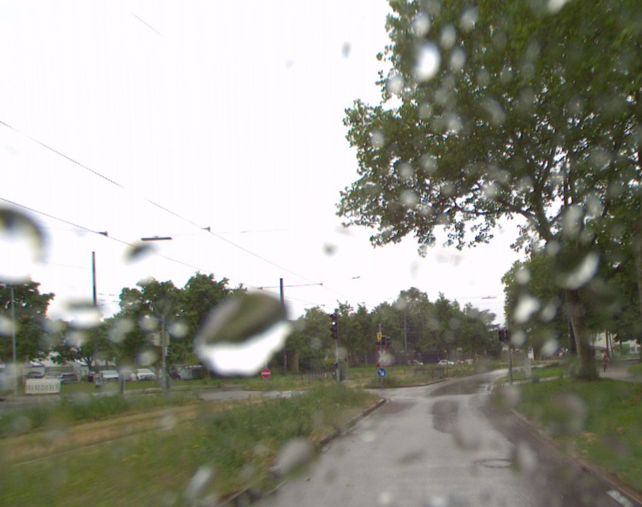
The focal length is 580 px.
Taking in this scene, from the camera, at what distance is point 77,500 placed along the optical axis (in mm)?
5770

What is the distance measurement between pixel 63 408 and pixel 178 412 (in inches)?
135

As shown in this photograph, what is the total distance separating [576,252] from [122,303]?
1504 inches

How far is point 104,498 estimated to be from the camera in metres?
5.79

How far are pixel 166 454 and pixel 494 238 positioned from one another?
18.4 meters

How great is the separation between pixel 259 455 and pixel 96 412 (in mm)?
13363

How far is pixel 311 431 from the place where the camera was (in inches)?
395

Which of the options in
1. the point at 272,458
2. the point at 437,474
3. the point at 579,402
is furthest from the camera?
the point at 579,402

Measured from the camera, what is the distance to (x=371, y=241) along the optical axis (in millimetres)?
21772

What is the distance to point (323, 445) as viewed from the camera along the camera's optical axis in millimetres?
10452

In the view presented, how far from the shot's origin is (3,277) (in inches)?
1782

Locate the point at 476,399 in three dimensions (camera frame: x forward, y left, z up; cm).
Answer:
(2127, -603, -553)

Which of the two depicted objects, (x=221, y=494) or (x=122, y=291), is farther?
(x=122, y=291)

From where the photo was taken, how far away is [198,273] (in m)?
62.8

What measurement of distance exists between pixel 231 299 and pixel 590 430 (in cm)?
4908

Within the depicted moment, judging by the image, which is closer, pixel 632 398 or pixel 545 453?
pixel 545 453

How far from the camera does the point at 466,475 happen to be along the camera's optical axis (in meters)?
7.12

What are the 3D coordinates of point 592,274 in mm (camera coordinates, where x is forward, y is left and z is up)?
(21487, -10712, -664)

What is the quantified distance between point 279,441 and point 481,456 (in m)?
3.32

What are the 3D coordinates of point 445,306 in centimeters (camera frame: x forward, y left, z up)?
(5228, -1160, -472)

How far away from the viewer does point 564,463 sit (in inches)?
308

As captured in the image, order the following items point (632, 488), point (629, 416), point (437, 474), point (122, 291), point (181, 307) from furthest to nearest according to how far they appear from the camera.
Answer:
point (181, 307), point (122, 291), point (629, 416), point (437, 474), point (632, 488)

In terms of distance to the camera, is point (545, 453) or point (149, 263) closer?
point (545, 453)
